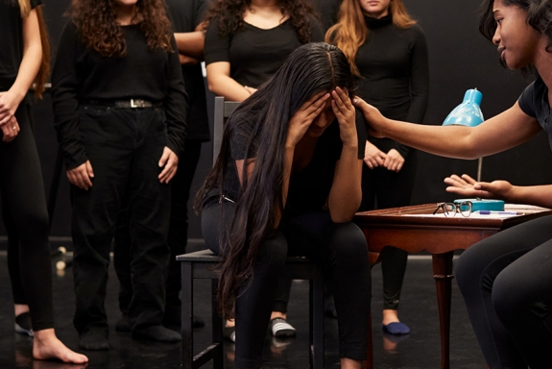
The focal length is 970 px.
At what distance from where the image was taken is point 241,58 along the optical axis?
3745 mm

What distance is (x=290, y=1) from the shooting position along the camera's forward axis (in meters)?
3.80

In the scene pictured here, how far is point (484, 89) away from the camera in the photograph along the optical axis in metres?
6.14

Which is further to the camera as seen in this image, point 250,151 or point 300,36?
point 300,36

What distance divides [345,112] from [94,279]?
5.13 feet

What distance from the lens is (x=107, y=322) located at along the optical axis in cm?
386

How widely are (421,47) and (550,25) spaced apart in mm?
1772

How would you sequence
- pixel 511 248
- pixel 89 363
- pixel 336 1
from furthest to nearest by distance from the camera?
pixel 336 1
pixel 89 363
pixel 511 248

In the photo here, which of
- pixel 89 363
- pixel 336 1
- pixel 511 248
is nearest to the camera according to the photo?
pixel 511 248

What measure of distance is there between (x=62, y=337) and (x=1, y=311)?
658 mm

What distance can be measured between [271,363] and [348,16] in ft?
4.82

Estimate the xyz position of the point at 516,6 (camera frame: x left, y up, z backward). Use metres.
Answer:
(-0.59, 0.44, -2.35)

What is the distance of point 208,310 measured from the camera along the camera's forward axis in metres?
4.58

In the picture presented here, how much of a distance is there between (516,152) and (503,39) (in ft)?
12.7

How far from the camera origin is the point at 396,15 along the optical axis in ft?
13.2

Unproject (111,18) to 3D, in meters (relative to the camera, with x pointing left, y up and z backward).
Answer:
(0.61, 0.62, -3.67)

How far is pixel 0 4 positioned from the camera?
341cm

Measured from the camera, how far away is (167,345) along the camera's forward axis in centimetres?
379

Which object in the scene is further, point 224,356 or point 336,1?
point 336,1

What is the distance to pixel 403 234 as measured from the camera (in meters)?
2.66

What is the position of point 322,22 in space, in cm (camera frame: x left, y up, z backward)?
(-20, 69, -412)

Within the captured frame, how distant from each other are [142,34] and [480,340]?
190 cm
